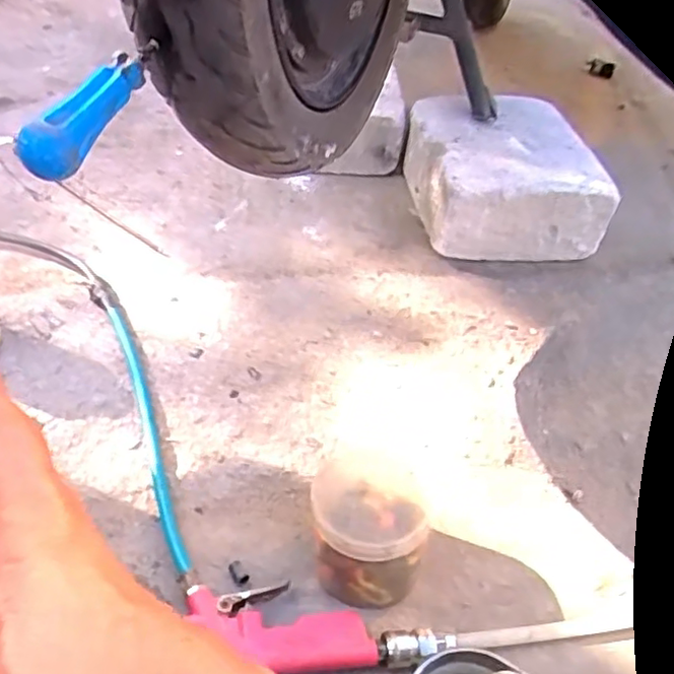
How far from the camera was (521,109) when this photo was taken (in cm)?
80.3

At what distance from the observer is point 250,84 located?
0.339 metres

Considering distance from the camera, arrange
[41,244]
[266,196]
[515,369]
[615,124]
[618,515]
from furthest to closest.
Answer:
[615,124] → [266,196] → [41,244] → [515,369] → [618,515]

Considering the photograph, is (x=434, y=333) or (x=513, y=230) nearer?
(x=434, y=333)

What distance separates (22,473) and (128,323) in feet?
1.418

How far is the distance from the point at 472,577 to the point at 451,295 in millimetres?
308

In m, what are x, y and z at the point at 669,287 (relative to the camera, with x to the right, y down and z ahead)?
(0.379, -0.056, 0.734)

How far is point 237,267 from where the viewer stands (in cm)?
70.0

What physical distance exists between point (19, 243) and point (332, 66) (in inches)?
16.29

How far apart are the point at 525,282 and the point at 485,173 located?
13.0 centimetres

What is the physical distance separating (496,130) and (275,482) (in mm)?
503

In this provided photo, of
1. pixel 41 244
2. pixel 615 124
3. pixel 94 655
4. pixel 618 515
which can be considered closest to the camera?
pixel 94 655

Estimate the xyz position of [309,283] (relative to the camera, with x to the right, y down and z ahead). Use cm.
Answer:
(-3.0, -5.7, 68.8)

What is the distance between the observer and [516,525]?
0.515 m

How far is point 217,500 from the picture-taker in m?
0.507

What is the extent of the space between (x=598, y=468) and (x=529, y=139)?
40.8 centimetres

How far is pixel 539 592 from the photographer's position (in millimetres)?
476

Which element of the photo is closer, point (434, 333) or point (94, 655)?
point (94, 655)

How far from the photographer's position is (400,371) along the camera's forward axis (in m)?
0.614

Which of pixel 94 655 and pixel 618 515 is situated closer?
pixel 94 655

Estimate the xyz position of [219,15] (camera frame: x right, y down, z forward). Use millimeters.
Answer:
(-55, -152, 304)

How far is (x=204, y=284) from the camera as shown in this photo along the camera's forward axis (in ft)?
2.217

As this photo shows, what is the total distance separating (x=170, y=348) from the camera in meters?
0.601
